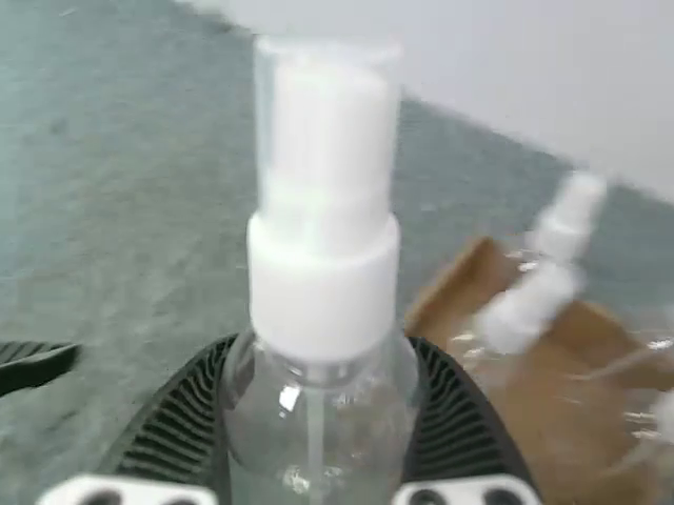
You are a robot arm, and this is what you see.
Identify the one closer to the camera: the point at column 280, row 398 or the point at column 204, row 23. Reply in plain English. The point at column 280, row 398 is closer.
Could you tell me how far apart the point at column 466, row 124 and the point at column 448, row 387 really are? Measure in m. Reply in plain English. Estimated: 0.400 meters.
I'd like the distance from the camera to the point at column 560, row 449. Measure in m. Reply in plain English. Around 0.286 meters.
